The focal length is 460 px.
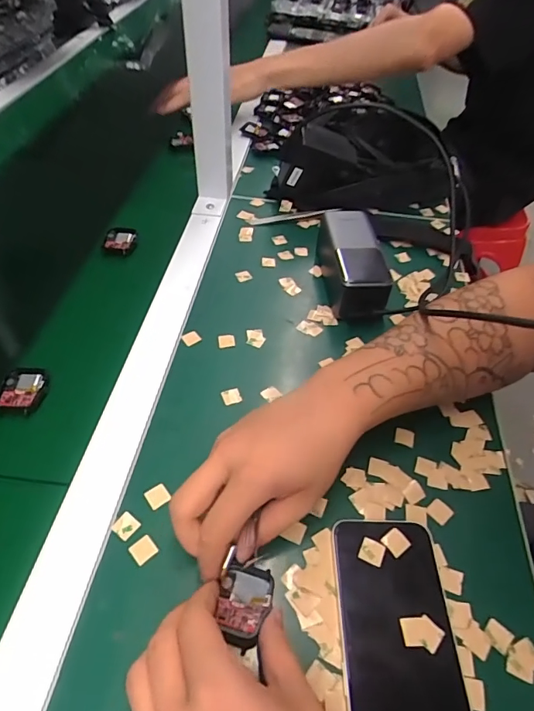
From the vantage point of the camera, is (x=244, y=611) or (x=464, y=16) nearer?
(x=244, y=611)

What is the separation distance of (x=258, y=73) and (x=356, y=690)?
2.717ft

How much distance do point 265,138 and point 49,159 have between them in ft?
1.50

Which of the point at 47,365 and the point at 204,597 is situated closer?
the point at 204,597

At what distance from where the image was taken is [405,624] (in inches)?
11.30

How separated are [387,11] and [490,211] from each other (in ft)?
1.91

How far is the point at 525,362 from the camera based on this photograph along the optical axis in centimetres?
38.6

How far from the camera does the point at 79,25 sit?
1161 millimetres

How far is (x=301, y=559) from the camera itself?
0.32 m

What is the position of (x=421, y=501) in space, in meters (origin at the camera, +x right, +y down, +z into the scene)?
(0.120, 0.114, 0.353)

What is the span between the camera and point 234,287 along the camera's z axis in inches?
19.88

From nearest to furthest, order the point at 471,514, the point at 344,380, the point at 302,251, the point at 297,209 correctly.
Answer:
the point at 344,380 → the point at 471,514 → the point at 302,251 → the point at 297,209

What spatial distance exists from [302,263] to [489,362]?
0.25 meters

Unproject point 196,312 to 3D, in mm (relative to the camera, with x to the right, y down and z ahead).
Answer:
(-71, -44, 465)

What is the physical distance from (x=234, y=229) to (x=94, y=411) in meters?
0.63

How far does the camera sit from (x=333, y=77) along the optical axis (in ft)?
2.52

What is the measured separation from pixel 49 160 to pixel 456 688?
3.354 feet

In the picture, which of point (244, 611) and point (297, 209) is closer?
point (244, 611)

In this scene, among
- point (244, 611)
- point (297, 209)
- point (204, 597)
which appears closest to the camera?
point (204, 597)

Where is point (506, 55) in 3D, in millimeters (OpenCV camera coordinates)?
(484, -607, 920)

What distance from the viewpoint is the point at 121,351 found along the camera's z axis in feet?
3.33

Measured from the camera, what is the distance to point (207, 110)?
21.86 inches

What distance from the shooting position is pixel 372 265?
45.8 centimetres
